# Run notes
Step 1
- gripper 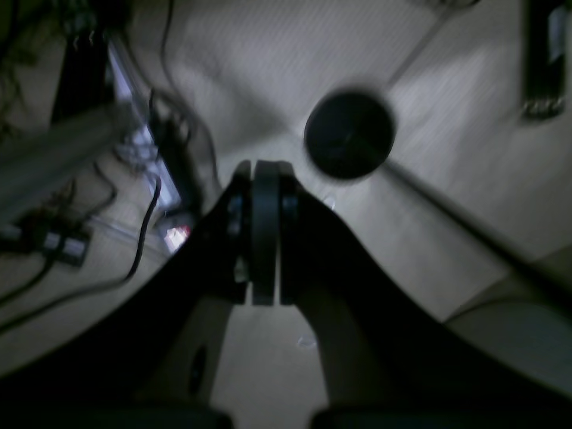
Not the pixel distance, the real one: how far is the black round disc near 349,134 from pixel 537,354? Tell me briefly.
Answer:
About 792 mm, straight-line.
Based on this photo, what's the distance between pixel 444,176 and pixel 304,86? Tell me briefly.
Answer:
roughly 451 mm
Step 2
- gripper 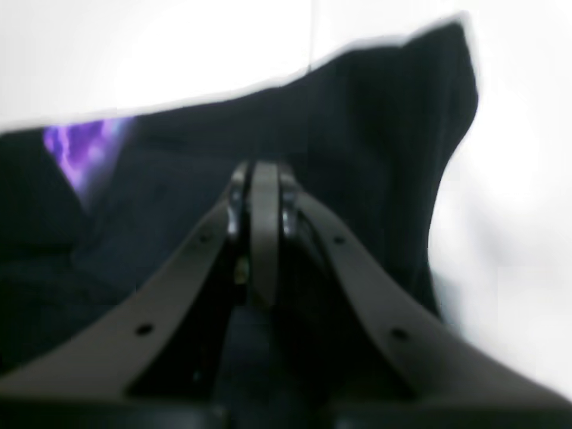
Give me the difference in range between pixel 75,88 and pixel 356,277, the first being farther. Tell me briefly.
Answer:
155 mm.
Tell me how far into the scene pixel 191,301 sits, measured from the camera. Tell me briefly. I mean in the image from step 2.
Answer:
It's roughly 65 mm from the lens.
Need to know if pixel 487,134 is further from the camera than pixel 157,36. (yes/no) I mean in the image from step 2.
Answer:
no
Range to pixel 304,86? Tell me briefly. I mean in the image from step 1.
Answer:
Looks like 734 mm.
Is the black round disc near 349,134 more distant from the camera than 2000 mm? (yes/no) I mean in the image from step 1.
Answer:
no
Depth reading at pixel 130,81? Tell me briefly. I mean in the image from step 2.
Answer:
213 mm from the camera.
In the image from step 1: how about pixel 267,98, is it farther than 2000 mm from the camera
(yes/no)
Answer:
no
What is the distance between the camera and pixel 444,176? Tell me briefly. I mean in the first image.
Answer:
891 mm from the camera.
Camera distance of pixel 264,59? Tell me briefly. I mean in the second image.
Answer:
Close to 189 mm.
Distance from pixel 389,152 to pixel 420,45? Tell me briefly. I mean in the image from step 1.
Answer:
239 mm or so.
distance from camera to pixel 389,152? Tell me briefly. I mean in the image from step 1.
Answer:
About 811 mm.
